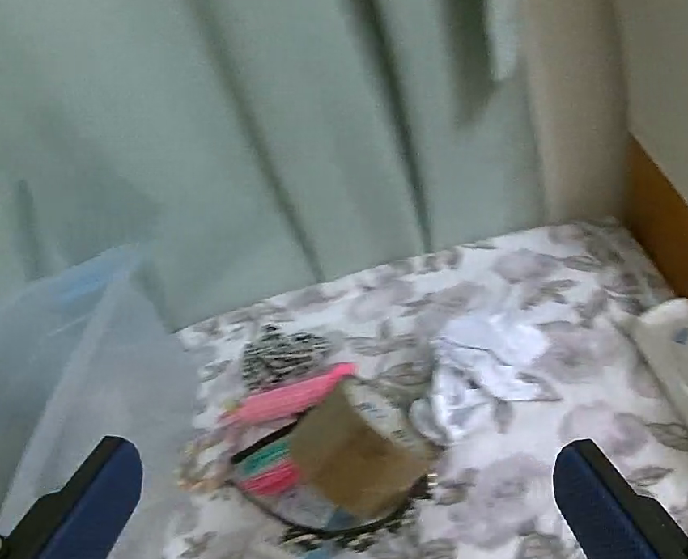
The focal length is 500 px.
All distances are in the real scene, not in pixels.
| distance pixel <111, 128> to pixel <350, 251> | 26 centimeters |
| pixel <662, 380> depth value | 30 centimeters |
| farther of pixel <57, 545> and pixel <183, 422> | Pixel <183, 422> |
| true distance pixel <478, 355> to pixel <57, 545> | 27 centimeters |
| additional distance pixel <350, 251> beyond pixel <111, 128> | 11 centimeters |
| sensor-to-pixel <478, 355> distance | 30 centimeters |
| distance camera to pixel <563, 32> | 34 centimeters |
